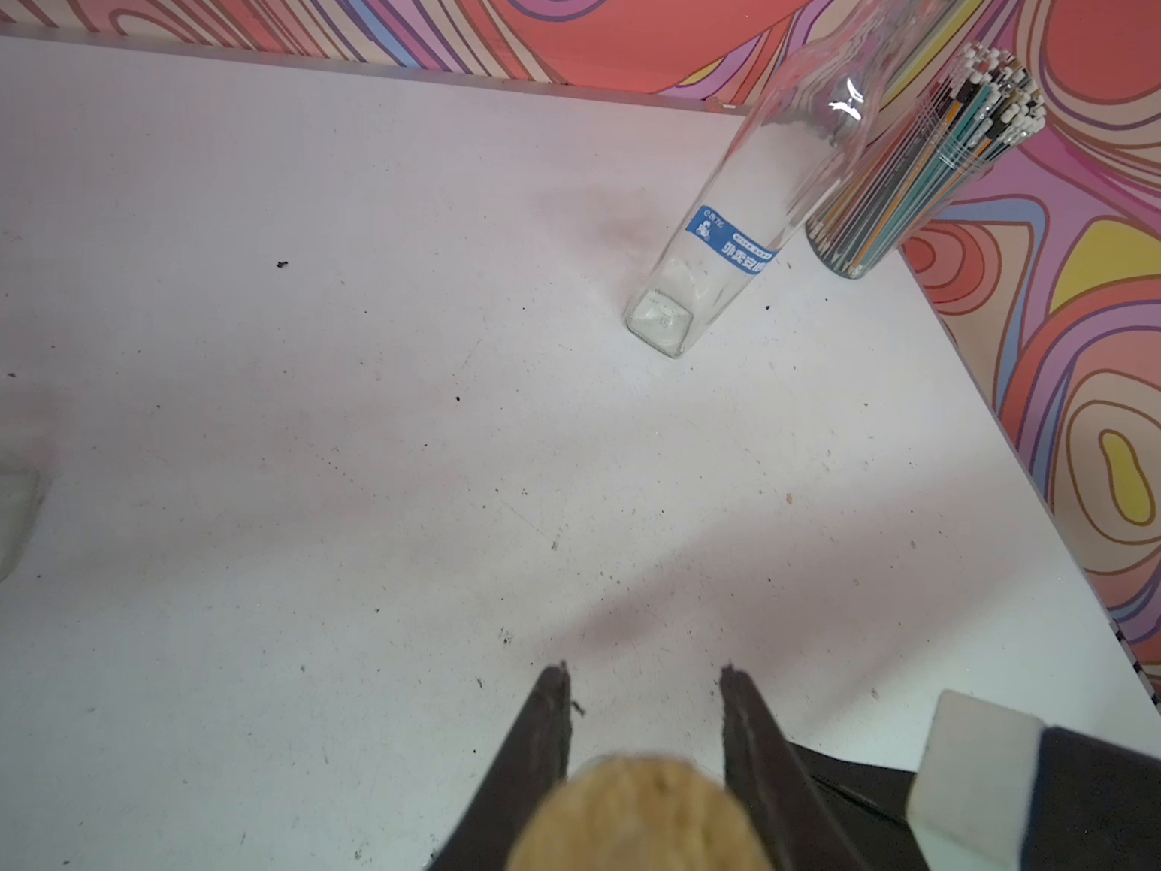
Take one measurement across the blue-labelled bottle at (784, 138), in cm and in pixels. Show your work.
Real size ≈ 5.8 cm
Edges: (748, 115), (848, 178)
Apparent size = √((848 - 748)² + (178 - 115)²) = 118 px
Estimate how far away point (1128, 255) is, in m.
0.49
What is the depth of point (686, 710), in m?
0.29
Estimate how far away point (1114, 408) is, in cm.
51.7
